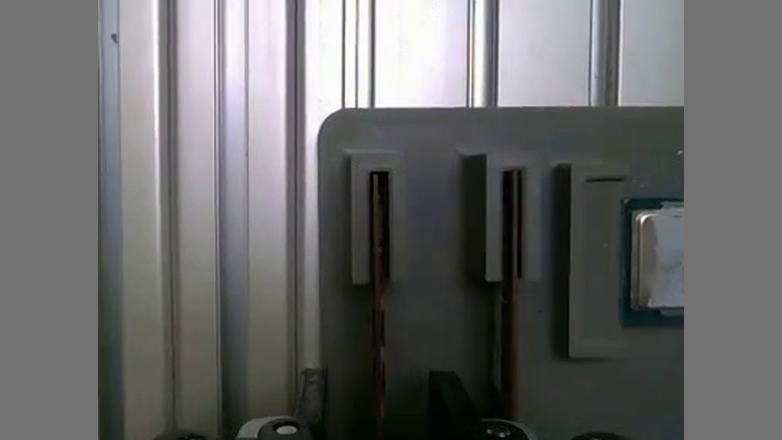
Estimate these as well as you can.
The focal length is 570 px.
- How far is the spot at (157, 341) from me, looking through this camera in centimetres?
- The spot at (157, 341) is at a depth of 17.4 cm.
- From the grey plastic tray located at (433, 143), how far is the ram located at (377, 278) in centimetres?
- The straight-line distance between the grey plastic tray located at (433, 143) and the ram located at (377, 278) is 4.5 cm.
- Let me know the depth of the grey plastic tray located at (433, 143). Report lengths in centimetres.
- From the viewpoint of this photo, the grey plastic tray located at (433, 143) is 17.1 cm away.
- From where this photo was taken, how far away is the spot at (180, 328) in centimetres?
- From the viewpoint of this photo, the spot at (180, 328) is 17.5 cm away.
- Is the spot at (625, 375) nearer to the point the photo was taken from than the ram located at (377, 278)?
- No.
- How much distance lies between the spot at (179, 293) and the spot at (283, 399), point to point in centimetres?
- Measured in 3D, the distance from the spot at (179, 293) to the spot at (283, 399) is 4.7 cm.
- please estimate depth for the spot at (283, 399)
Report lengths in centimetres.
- From the viewpoint of this photo, the spot at (283, 399) is 17.9 cm away.
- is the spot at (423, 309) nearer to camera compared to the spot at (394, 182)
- No.
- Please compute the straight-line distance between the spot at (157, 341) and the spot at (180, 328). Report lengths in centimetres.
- The distance of the spot at (157, 341) from the spot at (180, 328) is about 0.8 cm.
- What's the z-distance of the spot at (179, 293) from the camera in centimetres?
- Along the camera's viewing axis, the spot at (179, 293) is 17.4 cm out.
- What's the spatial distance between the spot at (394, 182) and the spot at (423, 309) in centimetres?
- Measured point to point, the spot at (394, 182) and the spot at (423, 309) are 4.5 cm apart.
